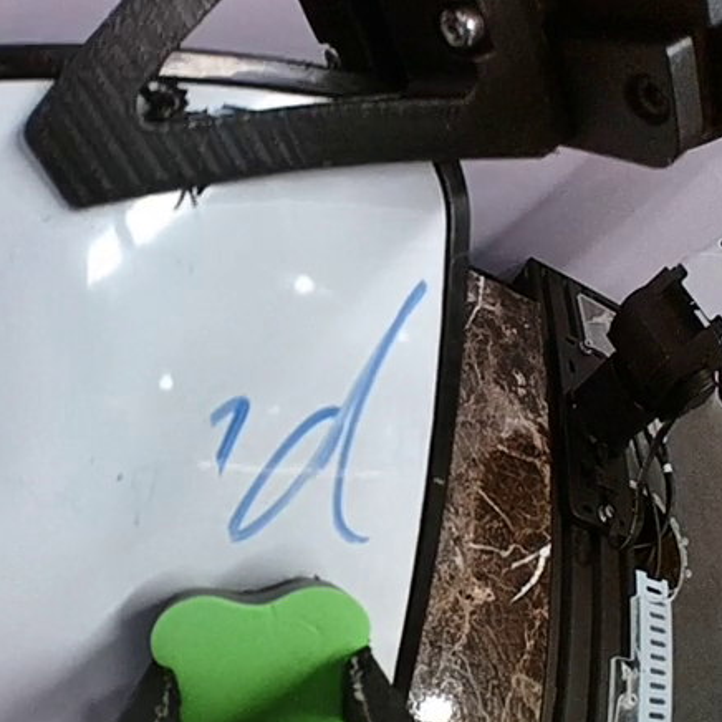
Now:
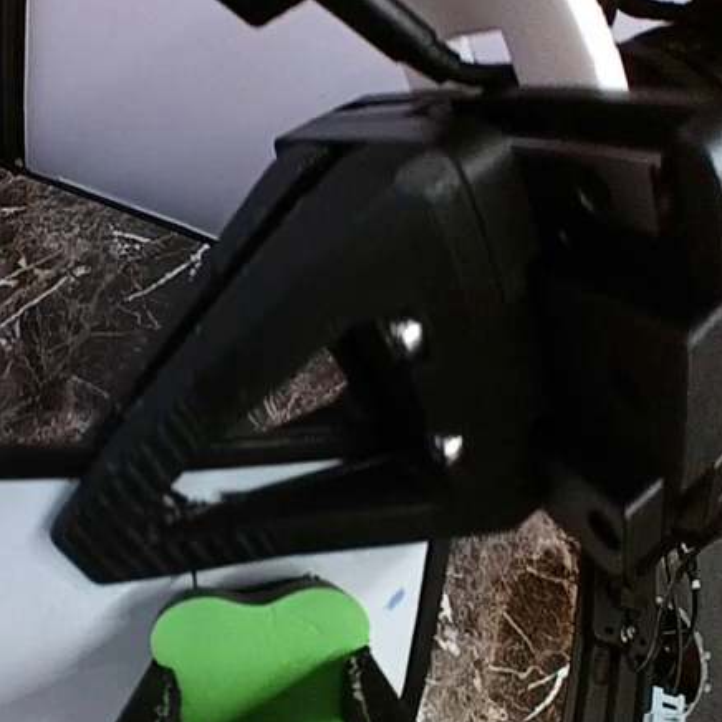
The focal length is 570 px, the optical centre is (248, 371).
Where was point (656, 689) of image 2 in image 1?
[639, 573]
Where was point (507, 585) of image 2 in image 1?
[479, 461]
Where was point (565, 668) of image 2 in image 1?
[546, 547]
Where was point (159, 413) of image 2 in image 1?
moved
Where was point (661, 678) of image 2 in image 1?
[643, 561]
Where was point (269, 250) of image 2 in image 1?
out of view
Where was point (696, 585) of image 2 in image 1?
[668, 469]
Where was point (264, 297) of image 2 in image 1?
moved
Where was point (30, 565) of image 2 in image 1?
out of view
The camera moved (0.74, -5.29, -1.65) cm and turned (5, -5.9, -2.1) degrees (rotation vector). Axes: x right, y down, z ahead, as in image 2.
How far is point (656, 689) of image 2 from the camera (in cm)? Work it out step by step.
In image 1: (639, 573)
Lens distortion: too large to triangulate
Depth ≈ 30.5 cm
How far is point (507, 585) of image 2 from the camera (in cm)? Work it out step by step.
In image 1: (479, 461)
Lens distortion: too large to triangulate
Depth ≈ 35.6 cm
